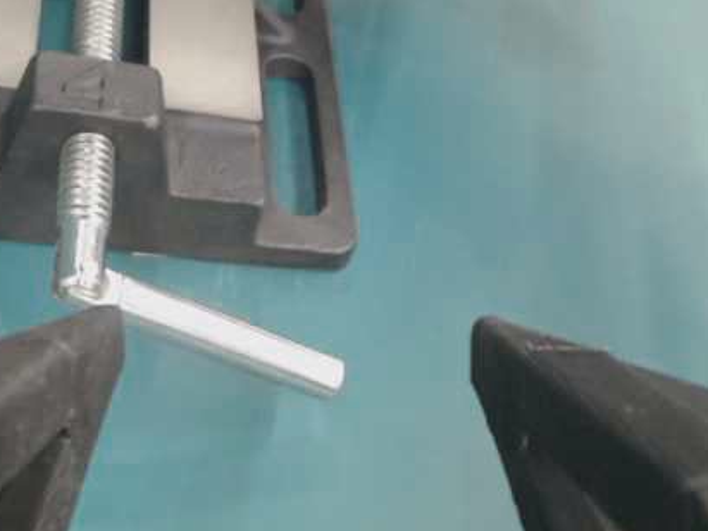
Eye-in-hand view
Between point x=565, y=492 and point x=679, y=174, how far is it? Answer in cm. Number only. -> 27.8
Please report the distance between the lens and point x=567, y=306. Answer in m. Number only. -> 0.341
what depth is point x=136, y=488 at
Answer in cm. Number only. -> 26.3
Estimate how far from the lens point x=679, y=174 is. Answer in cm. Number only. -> 39.7
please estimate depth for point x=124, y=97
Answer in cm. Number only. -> 26.8
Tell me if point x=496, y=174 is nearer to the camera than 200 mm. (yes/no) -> no
